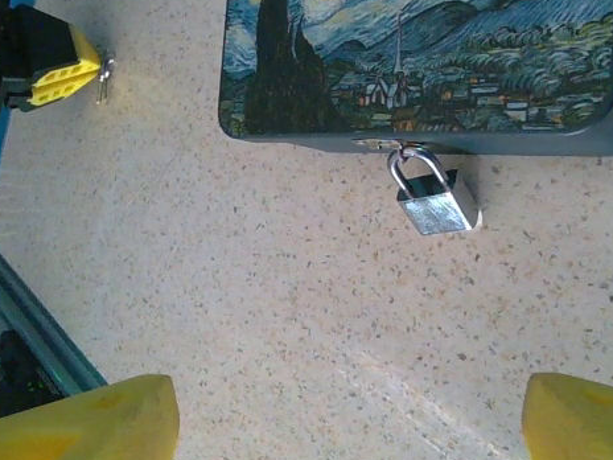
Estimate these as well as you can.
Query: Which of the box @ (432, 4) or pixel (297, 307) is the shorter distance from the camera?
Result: box @ (432, 4)
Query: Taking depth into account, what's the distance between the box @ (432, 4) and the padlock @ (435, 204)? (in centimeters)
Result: 8.7
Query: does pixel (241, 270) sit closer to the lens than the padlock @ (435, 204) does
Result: no
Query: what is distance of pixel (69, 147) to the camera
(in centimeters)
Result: 50.2
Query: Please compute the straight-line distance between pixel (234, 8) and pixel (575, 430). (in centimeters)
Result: 22.9
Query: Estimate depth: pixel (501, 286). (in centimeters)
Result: 23.5
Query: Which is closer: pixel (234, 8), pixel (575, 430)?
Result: pixel (575, 430)
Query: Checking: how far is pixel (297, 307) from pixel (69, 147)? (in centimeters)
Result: 31.5
